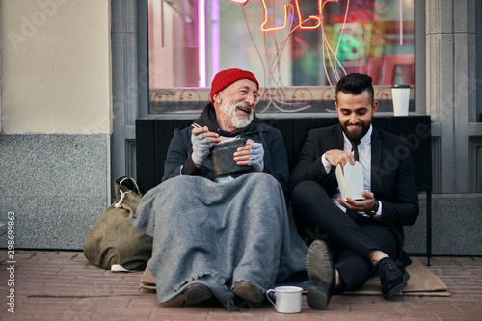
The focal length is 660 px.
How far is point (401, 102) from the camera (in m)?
5.301
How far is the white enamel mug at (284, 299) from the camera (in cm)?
362.9
